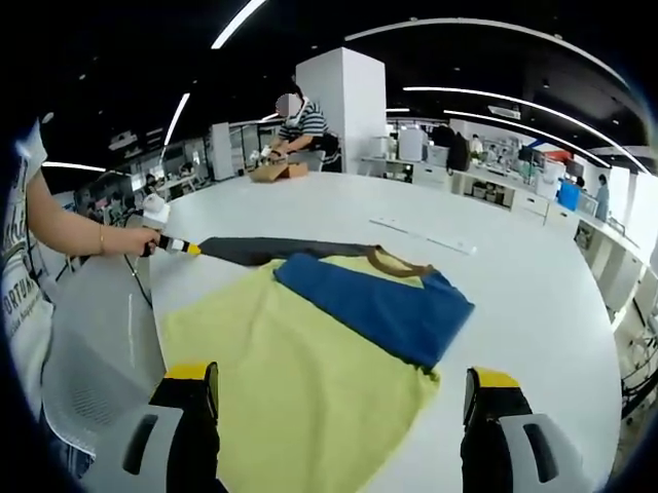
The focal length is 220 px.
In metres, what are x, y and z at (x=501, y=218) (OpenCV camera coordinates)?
(0.624, -0.183, 0.652)

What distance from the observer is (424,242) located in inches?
19.05

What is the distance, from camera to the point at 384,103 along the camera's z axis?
2.663 meters

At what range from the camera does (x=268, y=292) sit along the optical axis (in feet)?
1.150

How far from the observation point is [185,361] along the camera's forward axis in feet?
0.744

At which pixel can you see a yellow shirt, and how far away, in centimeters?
(308, 370), 22.7 centimeters

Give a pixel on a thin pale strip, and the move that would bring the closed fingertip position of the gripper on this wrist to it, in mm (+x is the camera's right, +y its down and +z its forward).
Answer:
(422, 234), offset (200, -134, 392)

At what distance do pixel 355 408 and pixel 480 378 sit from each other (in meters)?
0.147

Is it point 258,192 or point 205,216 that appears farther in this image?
point 258,192

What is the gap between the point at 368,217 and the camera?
24.62 inches

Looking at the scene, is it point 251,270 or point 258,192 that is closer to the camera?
point 251,270

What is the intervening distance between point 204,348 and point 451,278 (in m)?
0.422

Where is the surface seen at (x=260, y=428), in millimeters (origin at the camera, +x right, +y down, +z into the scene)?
(-75, 157, 157)

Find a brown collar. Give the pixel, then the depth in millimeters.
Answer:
(396, 265), 397 millimeters

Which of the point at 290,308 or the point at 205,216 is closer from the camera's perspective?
the point at 290,308

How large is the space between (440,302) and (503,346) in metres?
0.122

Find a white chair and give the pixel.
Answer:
(93, 381)

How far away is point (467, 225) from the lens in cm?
57.4

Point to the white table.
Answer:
[535,288]

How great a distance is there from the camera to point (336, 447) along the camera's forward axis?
0.473 ft

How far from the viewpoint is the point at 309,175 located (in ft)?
4.312

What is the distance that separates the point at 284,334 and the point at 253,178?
54.30 inches
